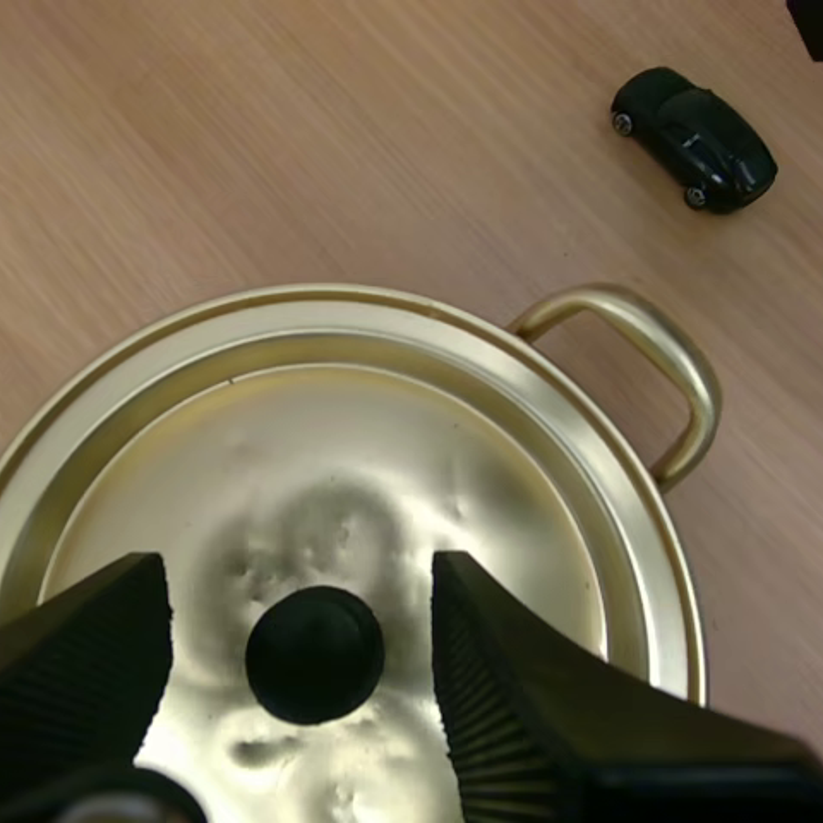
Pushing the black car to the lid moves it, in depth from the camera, closer
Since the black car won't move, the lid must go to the right in the image to meet it.
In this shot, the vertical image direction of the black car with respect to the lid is up.
